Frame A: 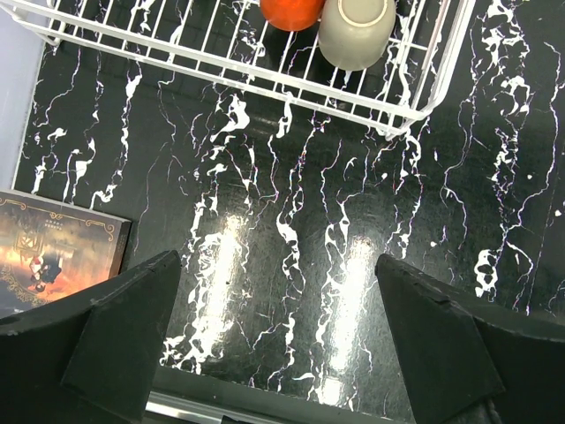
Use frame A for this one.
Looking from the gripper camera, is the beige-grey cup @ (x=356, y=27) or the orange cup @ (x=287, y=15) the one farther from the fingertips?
orange cup
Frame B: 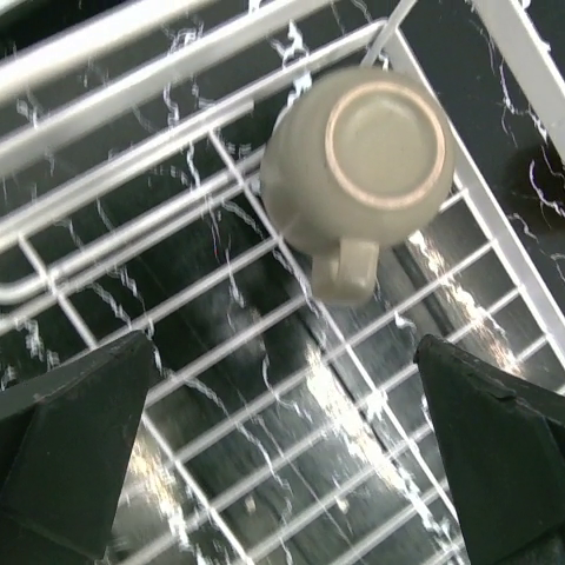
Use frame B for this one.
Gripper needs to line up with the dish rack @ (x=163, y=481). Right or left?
left
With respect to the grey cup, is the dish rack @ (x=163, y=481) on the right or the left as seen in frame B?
left
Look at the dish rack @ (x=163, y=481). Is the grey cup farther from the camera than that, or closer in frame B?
closer
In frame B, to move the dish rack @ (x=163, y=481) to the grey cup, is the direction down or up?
up
